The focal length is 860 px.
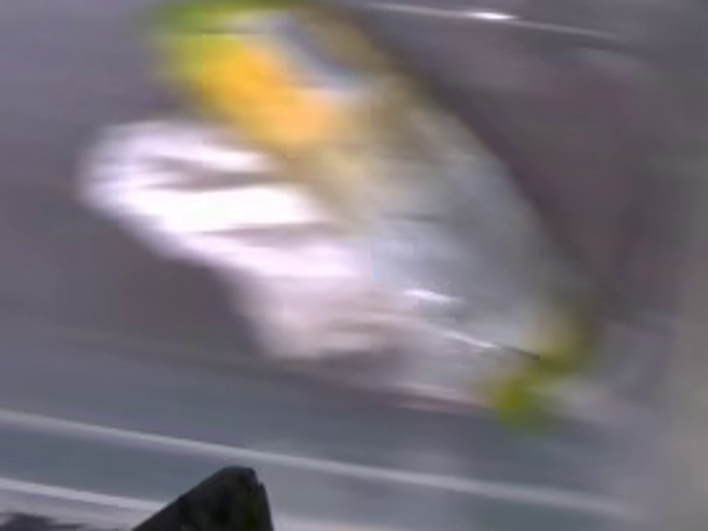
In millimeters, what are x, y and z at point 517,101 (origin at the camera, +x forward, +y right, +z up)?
(243, 47, 48)

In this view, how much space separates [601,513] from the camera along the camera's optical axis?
0.779ft

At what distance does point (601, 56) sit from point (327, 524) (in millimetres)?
156

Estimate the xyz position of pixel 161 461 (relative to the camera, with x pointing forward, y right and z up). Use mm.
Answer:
(265, -52, -55)

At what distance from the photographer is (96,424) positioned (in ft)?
0.88

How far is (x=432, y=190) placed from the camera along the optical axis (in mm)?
220

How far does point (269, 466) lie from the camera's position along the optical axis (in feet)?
0.84

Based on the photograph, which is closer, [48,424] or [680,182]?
[680,182]

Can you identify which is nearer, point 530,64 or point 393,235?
point 393,235

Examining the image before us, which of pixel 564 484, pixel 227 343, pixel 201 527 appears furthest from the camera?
pixel 227 343

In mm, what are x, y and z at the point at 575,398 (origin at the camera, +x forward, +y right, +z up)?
(238, 63, -38)

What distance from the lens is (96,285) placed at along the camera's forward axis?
10.63 inches

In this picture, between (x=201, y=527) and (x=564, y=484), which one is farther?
(x=564, y=484)

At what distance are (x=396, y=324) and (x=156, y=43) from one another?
0.374 ft

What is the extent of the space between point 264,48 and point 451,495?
13.2cm

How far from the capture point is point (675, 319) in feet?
0.76

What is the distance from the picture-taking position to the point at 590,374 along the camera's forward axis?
0.777 ft

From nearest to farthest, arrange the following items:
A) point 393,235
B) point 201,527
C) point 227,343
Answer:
point 201,527 → point 393,235 → point 227,343

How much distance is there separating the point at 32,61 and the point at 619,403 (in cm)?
19.9

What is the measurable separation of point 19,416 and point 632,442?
0.578 feet

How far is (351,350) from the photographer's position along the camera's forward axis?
244 millimetres

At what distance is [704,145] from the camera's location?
0.23 m

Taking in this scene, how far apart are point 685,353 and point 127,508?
0.17m
